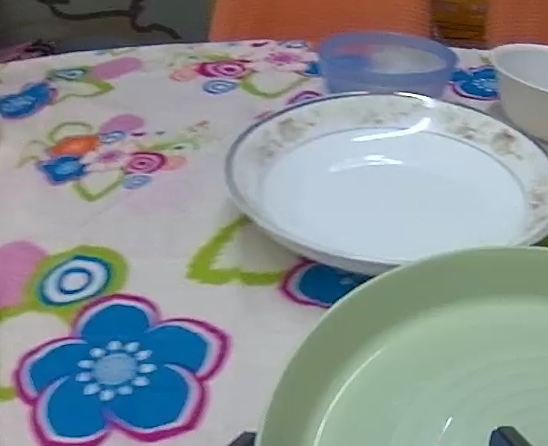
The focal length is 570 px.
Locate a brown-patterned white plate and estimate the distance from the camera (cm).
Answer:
(397, 176), 32.2 cm

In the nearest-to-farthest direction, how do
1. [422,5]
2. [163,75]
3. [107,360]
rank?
[107,360] → [163,75] → [422,5]

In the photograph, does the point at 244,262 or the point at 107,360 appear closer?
the point at 107,360

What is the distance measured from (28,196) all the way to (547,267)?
304 millimetres

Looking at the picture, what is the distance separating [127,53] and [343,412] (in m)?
0.50

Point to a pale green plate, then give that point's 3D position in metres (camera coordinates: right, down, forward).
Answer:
(533, 346), at (0.080, 0.038, 0.160)

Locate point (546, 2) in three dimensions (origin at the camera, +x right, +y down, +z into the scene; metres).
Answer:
(0.450, -0.405, 0.865)

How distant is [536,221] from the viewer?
26.1 centimetres

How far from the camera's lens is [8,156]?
39.3 cm

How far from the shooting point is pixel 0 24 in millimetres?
1548

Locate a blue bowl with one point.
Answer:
(385, 63)

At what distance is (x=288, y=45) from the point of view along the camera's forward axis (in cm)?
54.6

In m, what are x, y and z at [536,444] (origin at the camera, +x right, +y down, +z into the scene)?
(0.072, 0.062, 0.138)

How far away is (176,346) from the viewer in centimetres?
23.3

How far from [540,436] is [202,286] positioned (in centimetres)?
16.6

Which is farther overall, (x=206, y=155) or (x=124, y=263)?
(x=206, y=155)

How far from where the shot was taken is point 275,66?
49.5 cm

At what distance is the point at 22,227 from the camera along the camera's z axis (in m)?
0.32

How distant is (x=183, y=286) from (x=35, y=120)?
264mm

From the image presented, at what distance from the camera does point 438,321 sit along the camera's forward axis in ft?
0.56
